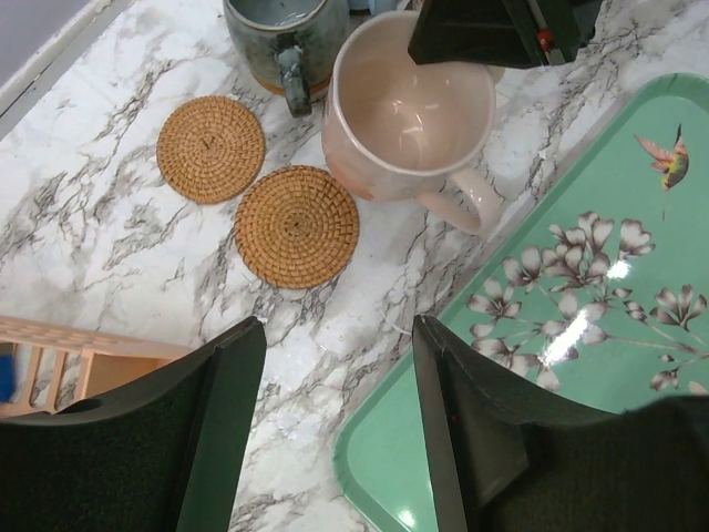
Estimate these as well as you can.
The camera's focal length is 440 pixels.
Q1. Find the distance between the woven coaster @ <296, 229> and the camera. (in metres) Return JSON.
A1. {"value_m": 0.374}

Q2. Right or left: which way to slide the gripper toward the woven coaster @ <296, 229>? Return JSON.
A2. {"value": "left"}

